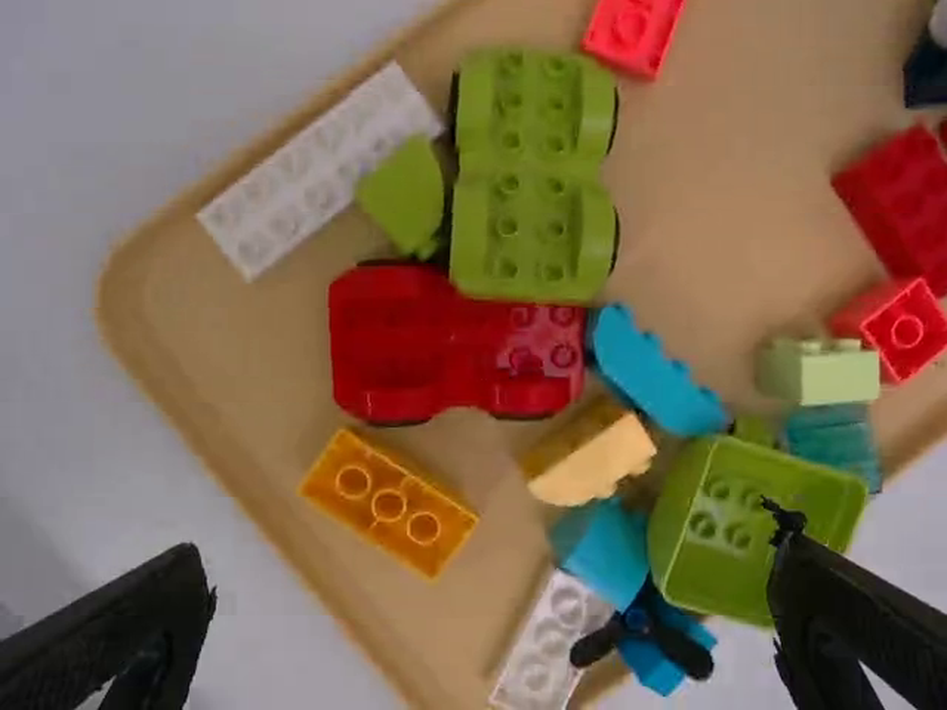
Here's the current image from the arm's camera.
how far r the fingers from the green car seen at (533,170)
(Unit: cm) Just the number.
14.9
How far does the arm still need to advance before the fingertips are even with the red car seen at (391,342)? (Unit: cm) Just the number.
12.2
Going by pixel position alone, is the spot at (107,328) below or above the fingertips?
above
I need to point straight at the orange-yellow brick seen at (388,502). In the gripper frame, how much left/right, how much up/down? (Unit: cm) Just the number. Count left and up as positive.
[+3.8, -7.4]
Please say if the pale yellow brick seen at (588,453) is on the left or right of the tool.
right
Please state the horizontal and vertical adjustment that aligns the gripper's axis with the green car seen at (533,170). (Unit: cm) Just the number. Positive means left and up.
[-1.6, +4.3]
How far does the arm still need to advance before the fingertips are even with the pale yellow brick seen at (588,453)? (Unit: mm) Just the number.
108
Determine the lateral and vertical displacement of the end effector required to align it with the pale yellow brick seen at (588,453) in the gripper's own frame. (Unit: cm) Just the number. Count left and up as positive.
[-3.7, -5.3]
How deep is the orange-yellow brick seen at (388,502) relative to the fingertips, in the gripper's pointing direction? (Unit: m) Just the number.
0.106
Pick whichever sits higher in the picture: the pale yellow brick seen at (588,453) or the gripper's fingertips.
the pale yellow brick seen at (588,453)
